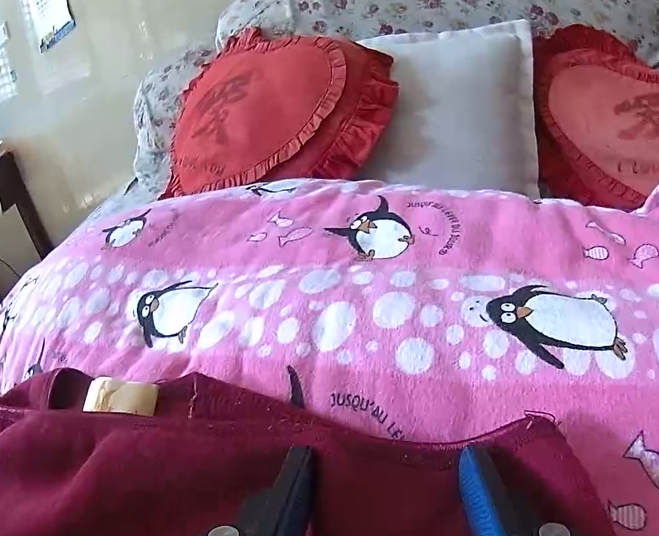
- Which sits in front relative to the camera, the frilled red heart cushions seen at 280,111 or the tan neck label seen at 122,397?
[A] the tan neck label
[B] the frilled red heart cushions
- A
- So how far away from us is the white pillow seen at 461,104 in this picture?
[A] 12.1 cm
[B] 51.8 cm
[C] 31.9 cm
[D] 19.7 cm
- B
- Report the depth difference of the point at 431,2 with respect to the point at 135,422.
[A] 64.5 cm
[B] 45.1 cm
- B
- Work out how far the point at 323,62 is from the camera's viewpoint.
[A] 50.6 cm
[B] 28.9 cm
[C] 16.5 cm
[D] 9.5 cm
- A
- Work out whether the point at 212,368 or the point at 115,449 is the more distant one.
[A] the point at 212,368
[B] the point at 115,449
- A
